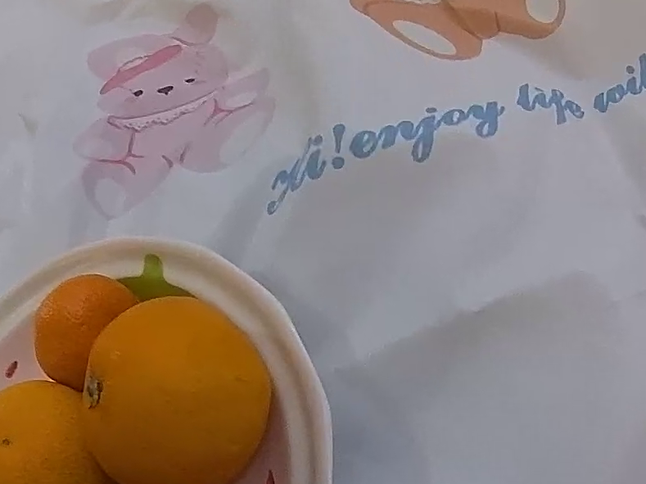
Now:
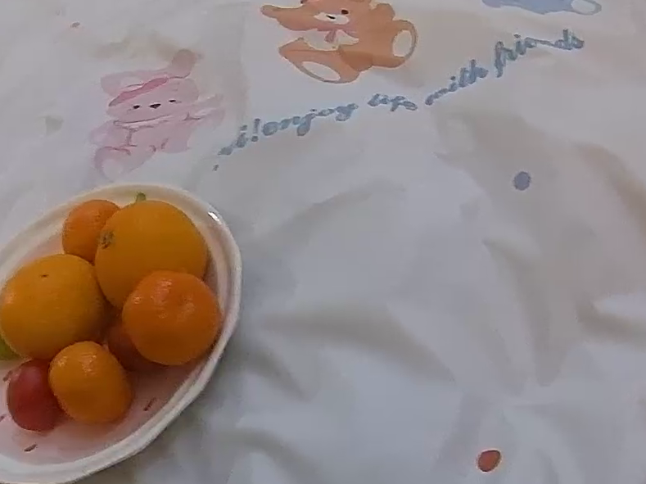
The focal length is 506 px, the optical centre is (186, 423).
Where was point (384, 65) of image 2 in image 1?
[520, 34]
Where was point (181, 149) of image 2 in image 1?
[212, 166]
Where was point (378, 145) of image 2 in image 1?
[553, 192]
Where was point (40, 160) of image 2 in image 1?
[14, 181]
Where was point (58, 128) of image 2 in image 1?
[35, 130]
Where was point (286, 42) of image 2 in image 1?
out of view
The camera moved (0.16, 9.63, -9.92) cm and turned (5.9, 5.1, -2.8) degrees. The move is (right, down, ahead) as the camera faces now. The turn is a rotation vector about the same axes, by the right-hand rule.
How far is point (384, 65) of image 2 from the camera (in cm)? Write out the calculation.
In image 1: (520, 34)
Lens distortion: too large to triangulate
Depth by eye ≈ 24.6 cm
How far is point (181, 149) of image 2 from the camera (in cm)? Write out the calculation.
In image 1: (212, 166)
Lens distortion: too large to triangulate
Depth by eye ≈ 30.7 cm
